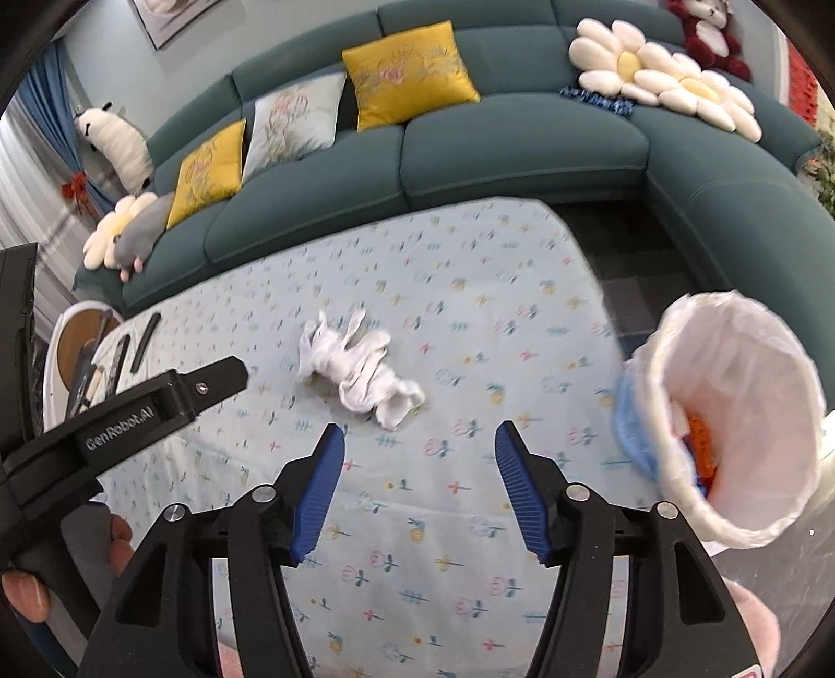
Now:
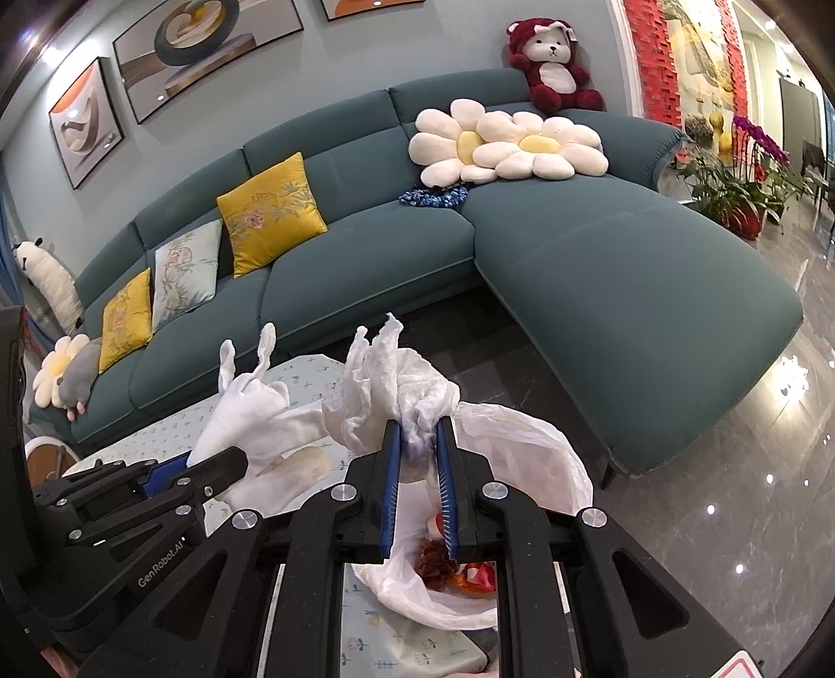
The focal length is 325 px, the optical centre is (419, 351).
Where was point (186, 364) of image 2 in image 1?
[289, 211]
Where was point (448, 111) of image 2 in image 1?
[609, 27]
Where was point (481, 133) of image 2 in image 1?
[643, 58]
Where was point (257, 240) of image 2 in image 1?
[394, 95]
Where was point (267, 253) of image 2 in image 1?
[404, 110]
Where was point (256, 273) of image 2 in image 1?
[386, 129]
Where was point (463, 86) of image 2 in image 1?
[623, 11]
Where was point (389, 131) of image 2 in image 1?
[545, 28]
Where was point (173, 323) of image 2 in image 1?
[272, 171]
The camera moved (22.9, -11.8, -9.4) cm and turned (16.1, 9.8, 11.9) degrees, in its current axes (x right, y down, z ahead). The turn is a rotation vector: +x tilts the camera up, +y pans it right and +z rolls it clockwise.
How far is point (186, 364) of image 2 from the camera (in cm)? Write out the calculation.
In image 1: (289, 211)
Lens distortion: too large to triangulate
Estimated depth ≈ 88.4 cm
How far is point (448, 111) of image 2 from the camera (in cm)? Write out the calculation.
In image 1: (609, 27)
Lens distortion: too large to triangulate
Estimated depth ≈ 115.8 cm
